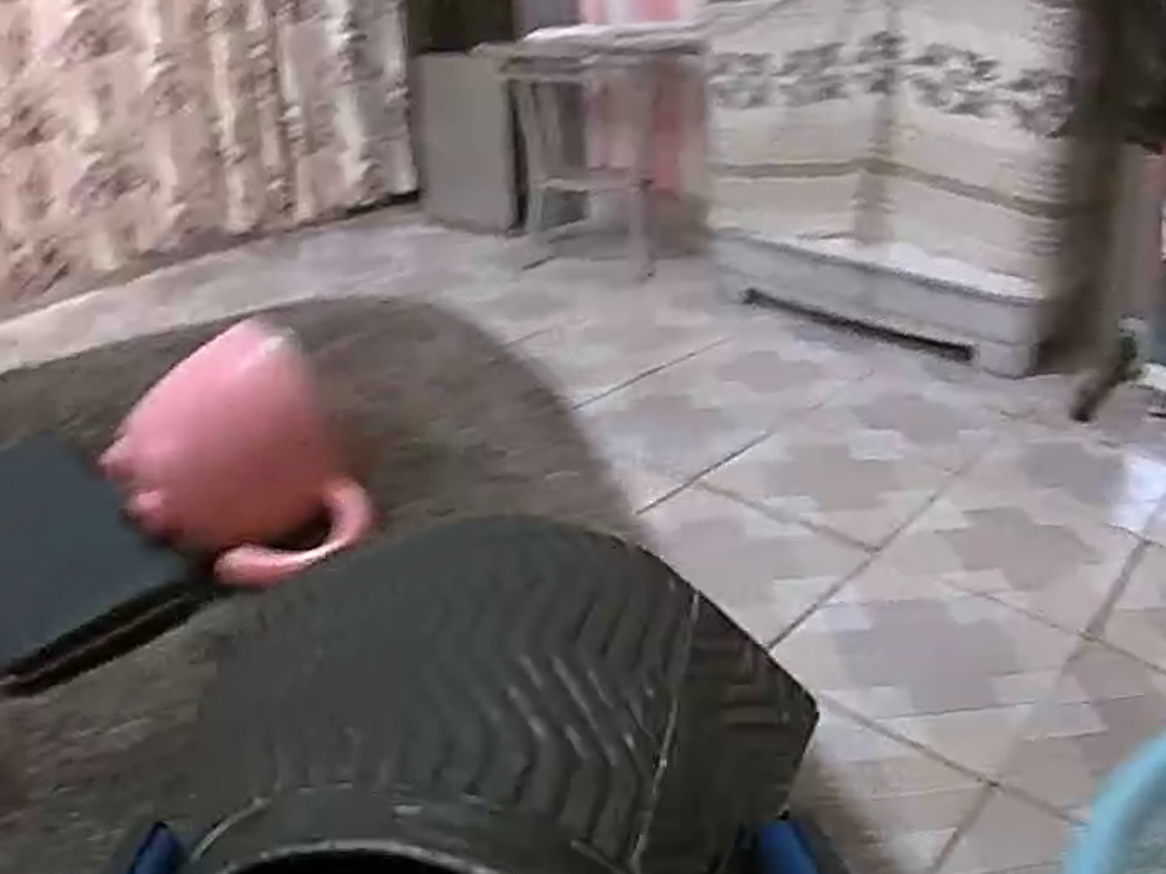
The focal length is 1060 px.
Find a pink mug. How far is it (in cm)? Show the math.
Position in the image: (220, 457)
Edges: (132, 519), (325, 417)
Span in pixels = √((325 - 132)² + (519 - 417)²) = 218 px
Physical span ≈ 7.7 cm
Distance from the camera = focal length × physical span / span in pixels = 1060 × 7.7 / 218 = 37.4 cm
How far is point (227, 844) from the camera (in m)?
0.103
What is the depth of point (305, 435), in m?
0.359
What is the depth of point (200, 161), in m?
2.666
